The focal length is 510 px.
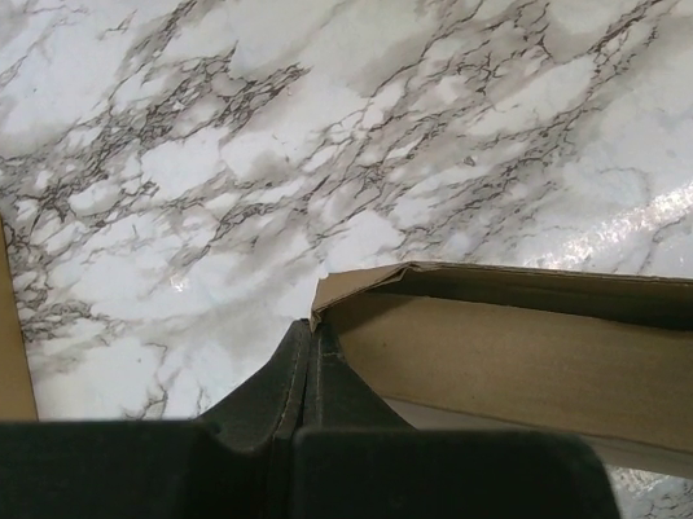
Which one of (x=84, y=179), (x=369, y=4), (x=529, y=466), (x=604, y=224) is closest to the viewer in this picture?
(x=529, y=466)

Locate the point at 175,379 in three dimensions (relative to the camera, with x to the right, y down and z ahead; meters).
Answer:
(-0.102, 0.072, 0.297)

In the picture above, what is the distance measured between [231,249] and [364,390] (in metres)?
0.23

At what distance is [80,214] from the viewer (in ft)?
1.11

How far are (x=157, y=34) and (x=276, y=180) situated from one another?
14.9cm

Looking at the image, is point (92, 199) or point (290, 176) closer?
point (290, 176)

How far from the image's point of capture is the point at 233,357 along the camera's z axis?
29.1cm

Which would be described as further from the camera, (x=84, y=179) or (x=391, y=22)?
(x=84, y=179)

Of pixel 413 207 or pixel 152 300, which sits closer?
pixel 413 207

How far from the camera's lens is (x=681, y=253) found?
249mm

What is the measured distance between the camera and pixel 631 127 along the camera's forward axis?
0.876ft

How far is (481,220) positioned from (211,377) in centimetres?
17.6

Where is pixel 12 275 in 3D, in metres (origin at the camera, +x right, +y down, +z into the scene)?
(-0.230, 0.011, 0.341)

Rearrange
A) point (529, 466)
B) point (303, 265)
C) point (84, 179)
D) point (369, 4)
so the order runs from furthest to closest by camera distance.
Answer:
point (84, 179)
point (369, 4)
point (303, 265)
point (529, 466)

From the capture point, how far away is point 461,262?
273 millimetres

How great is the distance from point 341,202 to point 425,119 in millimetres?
68

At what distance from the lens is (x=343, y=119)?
30.6 centimetres

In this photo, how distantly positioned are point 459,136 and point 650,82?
3.99 inches

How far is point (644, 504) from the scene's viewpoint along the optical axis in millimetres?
231

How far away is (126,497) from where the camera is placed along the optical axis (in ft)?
0.10

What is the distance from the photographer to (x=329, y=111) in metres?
0.31

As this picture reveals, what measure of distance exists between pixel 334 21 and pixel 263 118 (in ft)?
0.25

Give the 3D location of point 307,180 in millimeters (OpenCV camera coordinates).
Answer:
(-23, -47, 304)
